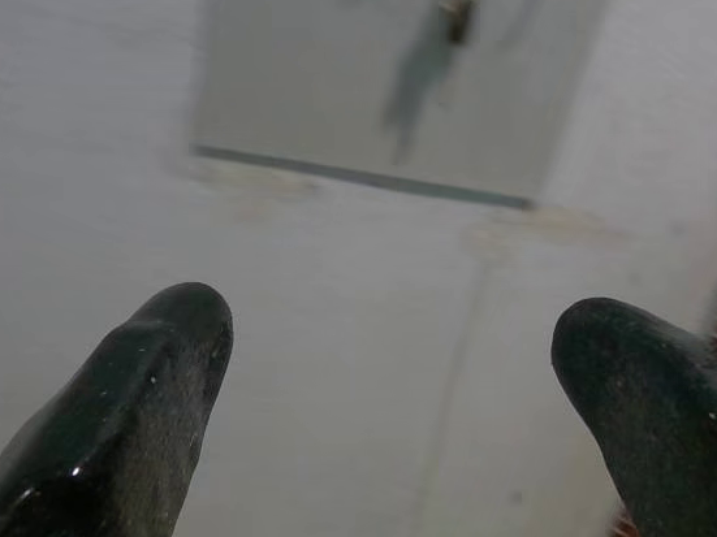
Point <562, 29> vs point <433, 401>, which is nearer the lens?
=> Point <562, 29> and point <433, 401> differ in depth, and the closer of them is point <562, 29>.
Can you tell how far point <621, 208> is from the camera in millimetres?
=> In this image, the depth of point <621, 208> is roughly 509 millimetres.
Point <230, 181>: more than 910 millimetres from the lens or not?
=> nope
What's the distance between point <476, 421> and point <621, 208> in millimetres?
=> The distance from point <476, 421> to point <621, 208> is 265 millimetres.
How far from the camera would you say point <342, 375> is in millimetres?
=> By my estimate, point <342, 375> is 506 millimetres from the camera.
